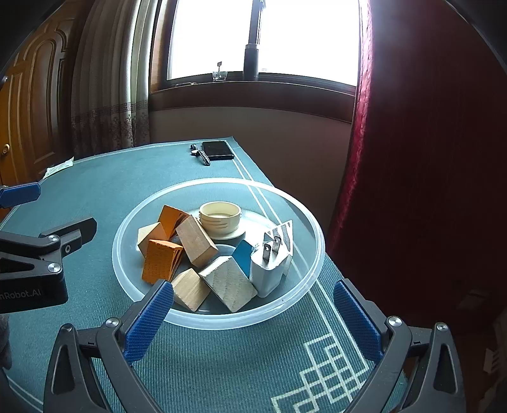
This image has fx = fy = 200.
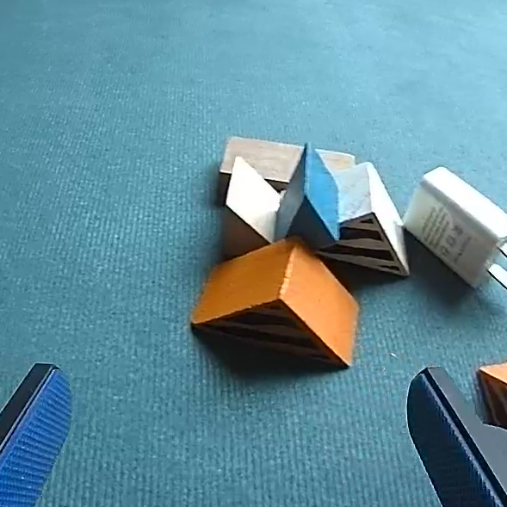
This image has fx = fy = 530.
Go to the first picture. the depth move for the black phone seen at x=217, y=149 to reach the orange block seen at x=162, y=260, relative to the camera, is closer
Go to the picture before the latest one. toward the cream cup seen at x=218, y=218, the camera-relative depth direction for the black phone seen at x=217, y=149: closer
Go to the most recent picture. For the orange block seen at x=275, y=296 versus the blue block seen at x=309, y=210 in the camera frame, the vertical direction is down.
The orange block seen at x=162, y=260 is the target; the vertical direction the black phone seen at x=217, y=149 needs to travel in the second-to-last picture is down.
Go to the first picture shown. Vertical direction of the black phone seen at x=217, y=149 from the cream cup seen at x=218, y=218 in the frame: up
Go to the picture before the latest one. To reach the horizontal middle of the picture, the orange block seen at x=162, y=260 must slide right.
